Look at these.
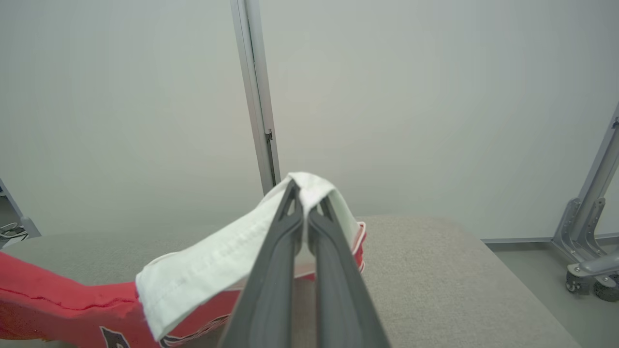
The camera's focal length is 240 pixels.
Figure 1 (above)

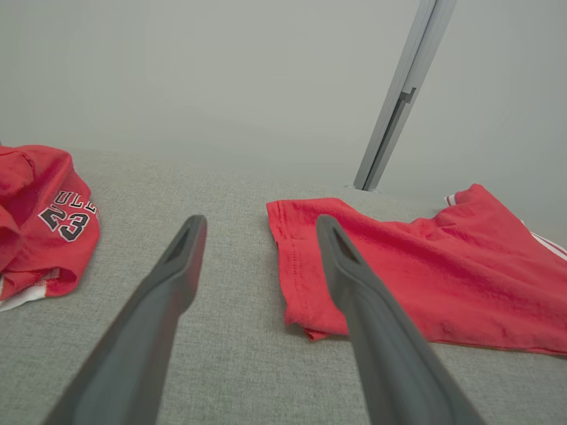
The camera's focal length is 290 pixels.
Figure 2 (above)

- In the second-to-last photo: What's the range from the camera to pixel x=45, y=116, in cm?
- 68.4 centimetres.
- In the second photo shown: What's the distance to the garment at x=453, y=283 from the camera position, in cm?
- 26.7 centimetres.
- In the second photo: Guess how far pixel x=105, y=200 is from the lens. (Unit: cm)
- 29.9 centimetres.
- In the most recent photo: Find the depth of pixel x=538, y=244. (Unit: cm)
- 37.9 centimetres.
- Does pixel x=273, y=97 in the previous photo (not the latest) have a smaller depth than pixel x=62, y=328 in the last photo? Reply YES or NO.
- NO.
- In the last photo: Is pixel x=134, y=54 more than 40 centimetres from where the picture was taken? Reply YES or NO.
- YES.
